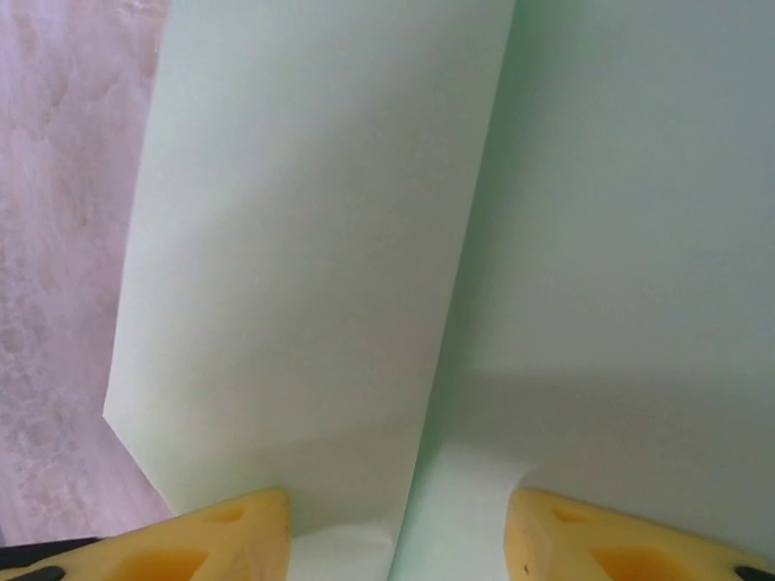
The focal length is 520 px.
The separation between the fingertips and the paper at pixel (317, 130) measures 2.8 in.
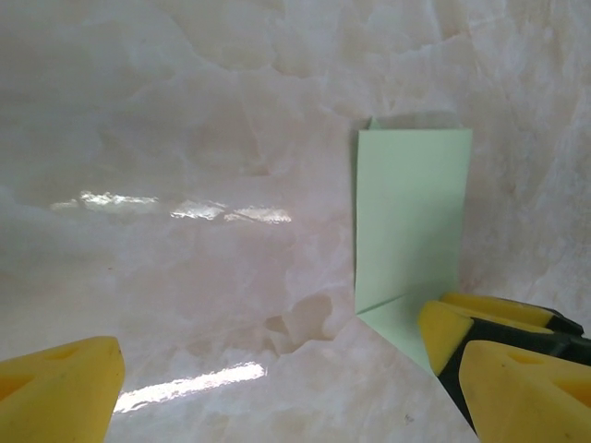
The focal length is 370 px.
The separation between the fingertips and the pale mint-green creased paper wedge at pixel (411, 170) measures 6.0 in.
